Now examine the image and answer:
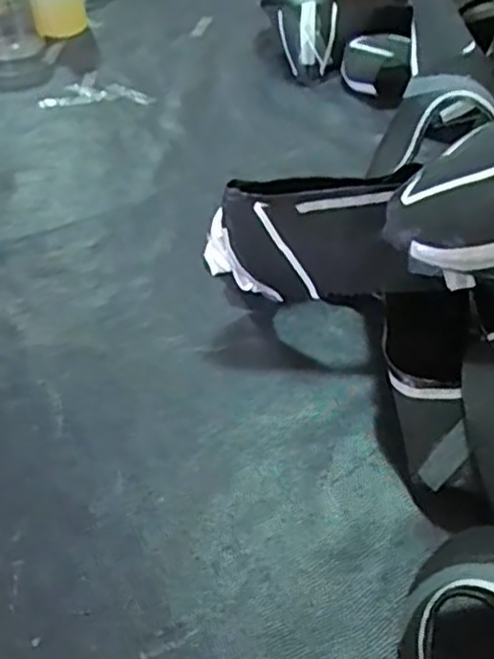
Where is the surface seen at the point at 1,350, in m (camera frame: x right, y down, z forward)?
(-0.170, 0.015, 0.472)

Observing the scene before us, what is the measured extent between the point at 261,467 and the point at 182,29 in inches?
27.70

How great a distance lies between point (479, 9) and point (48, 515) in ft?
2.23

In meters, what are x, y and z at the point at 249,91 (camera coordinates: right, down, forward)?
(0.002, -0.259, 0.777)

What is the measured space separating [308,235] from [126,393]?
0.15 meters

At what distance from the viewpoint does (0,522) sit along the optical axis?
14.69 inches

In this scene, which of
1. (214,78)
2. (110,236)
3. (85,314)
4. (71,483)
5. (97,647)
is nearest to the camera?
(97,647)

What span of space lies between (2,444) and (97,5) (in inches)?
30.31

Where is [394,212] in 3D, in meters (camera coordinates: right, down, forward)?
(0.085, -0.067, 0.414)

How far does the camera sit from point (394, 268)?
44.9 cm

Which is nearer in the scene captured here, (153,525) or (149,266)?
(153,525)

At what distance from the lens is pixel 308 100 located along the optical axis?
769mm

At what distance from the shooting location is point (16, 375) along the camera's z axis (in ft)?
1.49

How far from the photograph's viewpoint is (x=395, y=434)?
0.41 metres

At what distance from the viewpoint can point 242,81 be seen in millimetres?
799

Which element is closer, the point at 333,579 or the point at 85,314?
the point at 333,579

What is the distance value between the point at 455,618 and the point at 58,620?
195 millimetres

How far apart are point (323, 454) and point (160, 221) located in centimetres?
28.1

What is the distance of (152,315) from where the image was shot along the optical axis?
508 mm

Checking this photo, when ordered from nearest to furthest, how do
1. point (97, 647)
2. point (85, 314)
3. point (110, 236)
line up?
point (97, 647) < point (85, 314) < point (110, 236)

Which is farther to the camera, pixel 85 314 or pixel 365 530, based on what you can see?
pixel 85 314

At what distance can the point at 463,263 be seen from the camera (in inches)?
15.36

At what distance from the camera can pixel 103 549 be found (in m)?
0.36
